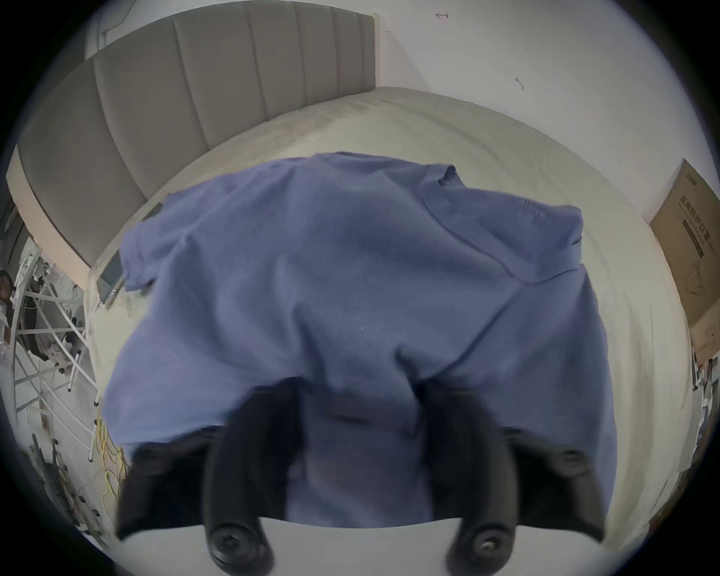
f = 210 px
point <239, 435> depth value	7.0 cm
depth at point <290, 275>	15.0 cm
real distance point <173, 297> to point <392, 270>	18.6 cm
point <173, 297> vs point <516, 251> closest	point <173, 297>
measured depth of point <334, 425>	11.1 cm
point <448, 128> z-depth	28.4 cm
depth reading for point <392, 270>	15.6 cm
